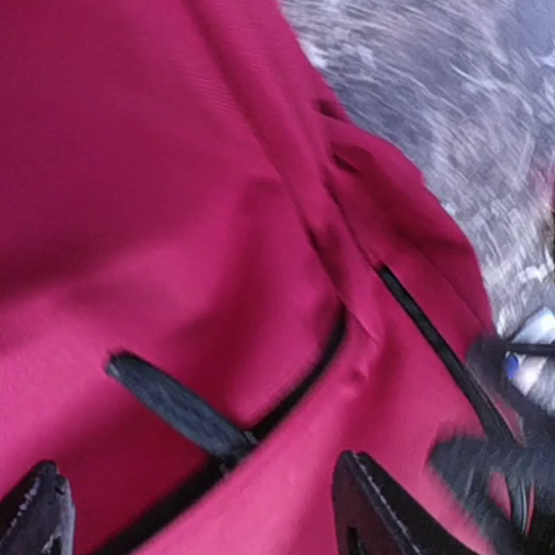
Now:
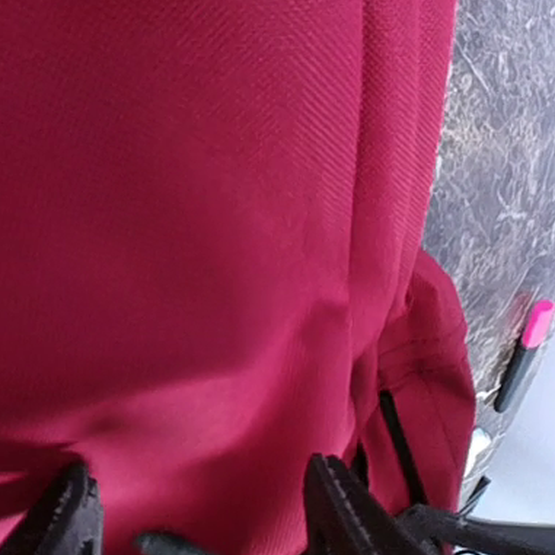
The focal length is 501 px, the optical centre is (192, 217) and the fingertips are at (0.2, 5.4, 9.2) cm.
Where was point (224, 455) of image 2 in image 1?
[203, 316]
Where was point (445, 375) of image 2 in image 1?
[434, 235]
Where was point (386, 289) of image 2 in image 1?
[305, 157]
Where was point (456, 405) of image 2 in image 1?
[457, 260]
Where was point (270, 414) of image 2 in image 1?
[232, 276]
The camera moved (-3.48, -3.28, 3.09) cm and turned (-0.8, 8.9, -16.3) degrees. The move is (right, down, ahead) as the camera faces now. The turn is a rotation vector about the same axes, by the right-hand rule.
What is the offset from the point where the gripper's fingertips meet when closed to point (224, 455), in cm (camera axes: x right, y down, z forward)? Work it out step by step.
Match in image 1: (203, 316)
Lens distortion: too large to triangulate
Estimated depth ≈ 10.9 cm
Right of the camera ≈ 0.7 cm
Down from the camera ≈ 5.6 cm
Offset = (right, down, depth) - fingertips = (0.7, 5.6, 10.9) - (0.2, 5.4, 9.2) = (0.5, 0.2, 1.7) cm
Is that point where the fingertips would close? maybe
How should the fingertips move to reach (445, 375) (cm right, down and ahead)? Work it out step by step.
Match in image 1: (434, 235)
Lens distortion: too large to triangulate
Estimated depth ≈ 16.5 cm
Right of the camera ≈ 9.5 cm
Down from the camera ≈ 5.9 cm
Offset = (right, down, depth) - fingertips = (9.5, 5.9, 16.5) - (0.2, 5.4, 9.2) = (9.3, 0.5, 7.3) cm
Is that point where the fingertips would close? no
